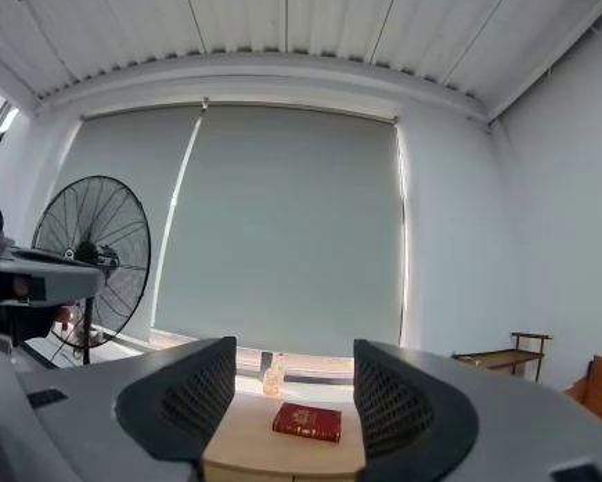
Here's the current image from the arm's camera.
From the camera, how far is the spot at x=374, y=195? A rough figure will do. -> The depth is 5 ft.
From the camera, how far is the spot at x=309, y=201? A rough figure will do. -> The depth is 5 ft.
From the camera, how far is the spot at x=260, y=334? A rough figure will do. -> The depth is 4 ft.
